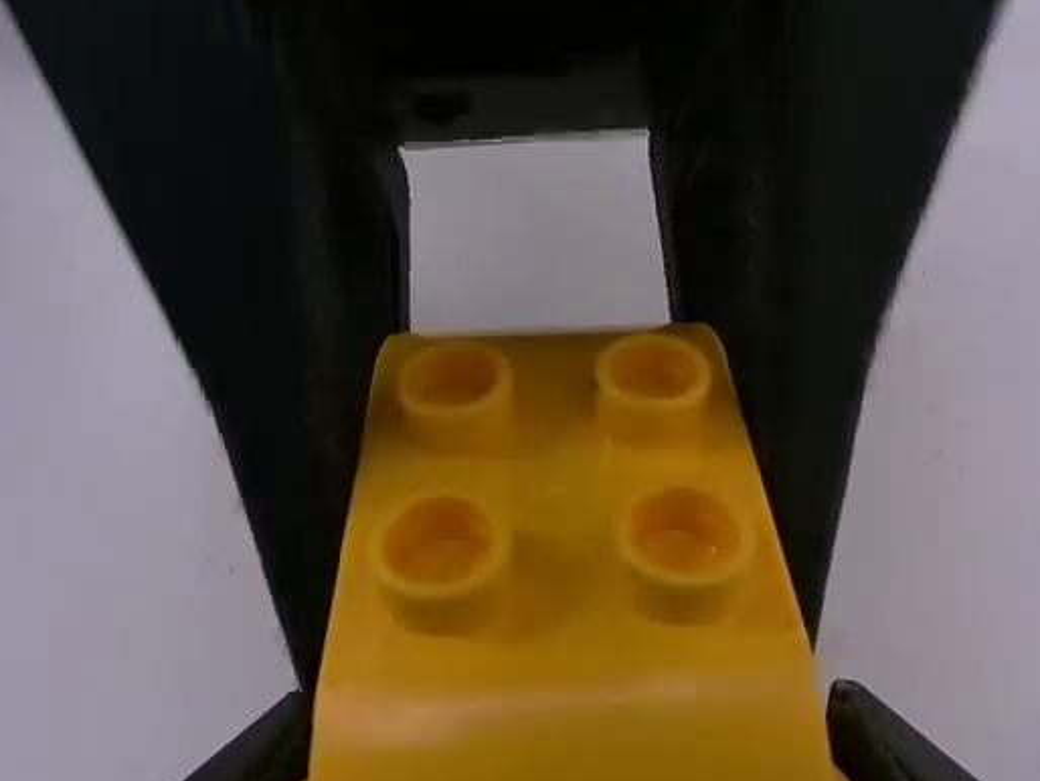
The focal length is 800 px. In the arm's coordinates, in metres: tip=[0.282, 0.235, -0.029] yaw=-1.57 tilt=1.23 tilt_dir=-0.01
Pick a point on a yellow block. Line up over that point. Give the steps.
Yellow block: at (569, 711)
Going straight down, the gripper lands at: (574, 733)
Offset right in the image ~ -0.001 m
Offset up in the image ~ -0.019 m (measured in the arm's xy plane; from this camera angle, the point appears above the landing spot)
Image right, in the arm's axes = (cos(yaw), sin(yaw)) = (cos(-1.57), sin(-1.57)) = (0.001, -1.000)
Image up, in the arm's axes = (-sin(yaw), cos(yaw)) = (1.000, 0.001)
Move = offset right * image right + offset up * image up = -0.001 * (0.001, -1.000) + (-0.019) * (1.000, 0.001) = (-0.019, 0.001) m
Goal = tip + move = (0.282, 0.235) + (-0.019, 0.001) = (0.263, 0.236) m
Distance to move = sqrt((-0.019)**2 + 0.001**2) = 0.019 m
Lined up to begin with (within 0.02 m)? 0.019 < 0.02, so yes
